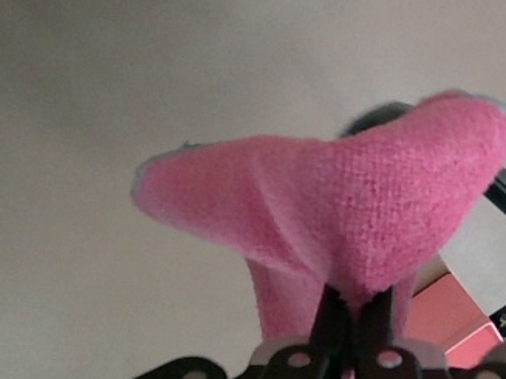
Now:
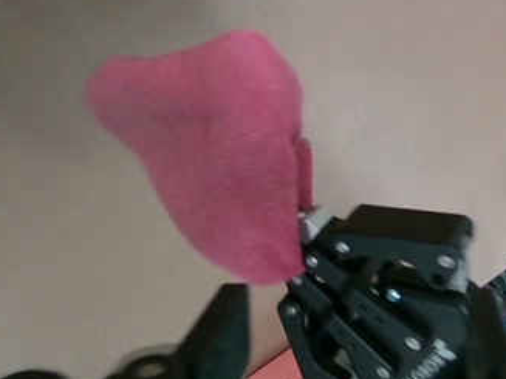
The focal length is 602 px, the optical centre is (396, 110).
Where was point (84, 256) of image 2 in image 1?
[131, 260]
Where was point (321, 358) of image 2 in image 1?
moved
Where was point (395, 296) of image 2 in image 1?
moved
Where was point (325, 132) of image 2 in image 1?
hidden
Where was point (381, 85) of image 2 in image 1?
[441, 80]
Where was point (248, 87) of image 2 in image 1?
moved
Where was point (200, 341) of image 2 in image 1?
on the gripper
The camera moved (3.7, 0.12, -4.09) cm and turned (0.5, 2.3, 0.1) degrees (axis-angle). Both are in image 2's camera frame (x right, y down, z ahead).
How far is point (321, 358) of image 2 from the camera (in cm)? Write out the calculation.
Match in image 1: it moved, so can't triangulate
Depth by eye ≈ 30.8 cm
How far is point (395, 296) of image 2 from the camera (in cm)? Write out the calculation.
Match in image 1: it moved, so can't triangulate
Depth by eye ≈ 26.7 cm
